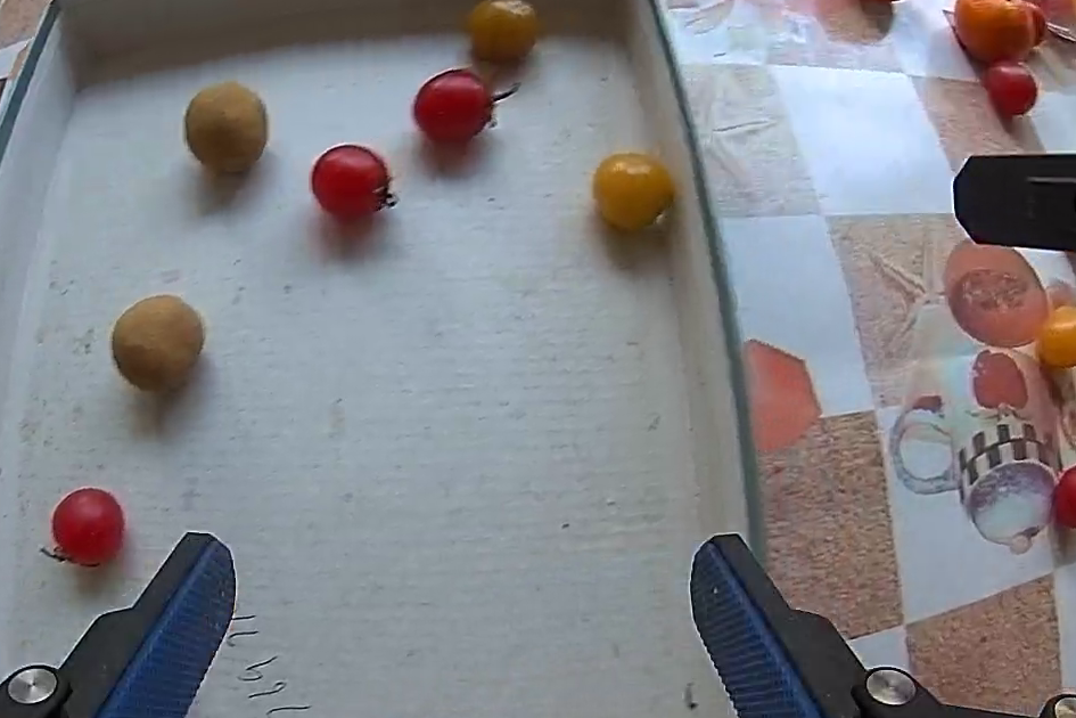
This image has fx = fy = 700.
[request] If a sheet slid horizontally across the camera's lens and covered the yellow tomato located at (634, 189) before the red cherry tomato located at (350, 179), which side did it come in from, right or left?
[reply] right
[request] Would pushing the red cherry tomato located at (350, 179) toward the yellow tomato located at (634, 189) send it rightward in this image?
[reply] yes
